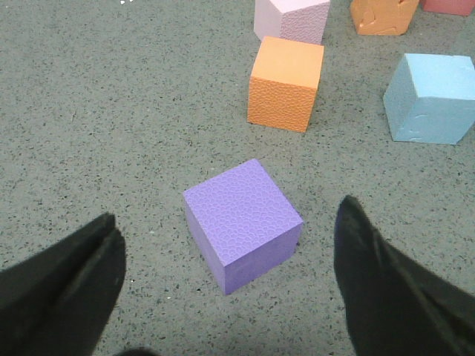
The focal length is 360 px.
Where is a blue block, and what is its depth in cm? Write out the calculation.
Location: (429, 96)
Edges: (427, 142), (432, 54)
Span in the image = √((432 − 427)² + (142 − 54)²) = 88 px
Real span ≈ 8.1 cm
Distance = focal length × real span ÷ span in the image = 360 × 8.1 ÷ 88 = 33.1 cm
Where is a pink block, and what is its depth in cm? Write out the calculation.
Location: (295, 20)
Edges: (255, 17), (325, 22)
Span in the image = √((325 − 255)² + (22 − 17)²) = 70 px
Real span ≈ 8.1 cm
Distance = focal length × real span ÷ span in the image = 360 × 8.1 ÷ 70 = 41.7 cm
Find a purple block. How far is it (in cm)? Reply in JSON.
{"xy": [245, 225], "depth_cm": 23.4}
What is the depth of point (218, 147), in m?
0.346
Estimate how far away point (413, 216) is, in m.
0.307
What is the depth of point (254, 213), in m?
0.239
